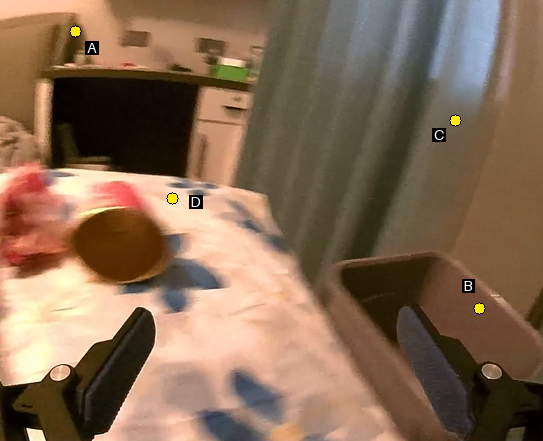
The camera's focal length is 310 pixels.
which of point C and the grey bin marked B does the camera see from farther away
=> point C
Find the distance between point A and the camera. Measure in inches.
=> 45.3
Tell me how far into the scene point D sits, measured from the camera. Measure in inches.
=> 14.6
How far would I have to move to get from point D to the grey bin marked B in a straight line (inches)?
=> 17.0
